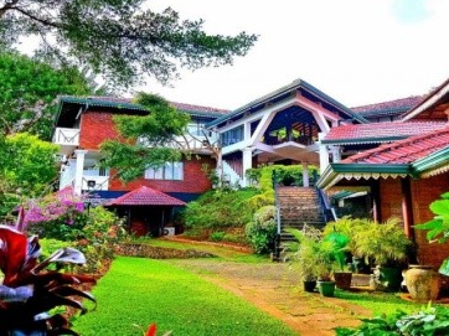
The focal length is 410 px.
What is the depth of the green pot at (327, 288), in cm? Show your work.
Edges: (317, 286), (335, 286)
Real size: about 30.2 cm
Apparent size = 335 - 317 = 18 px
Distance from the camera = focal length * real size / apparent size = 410 * 30.2 / 18 = 687.9 cm
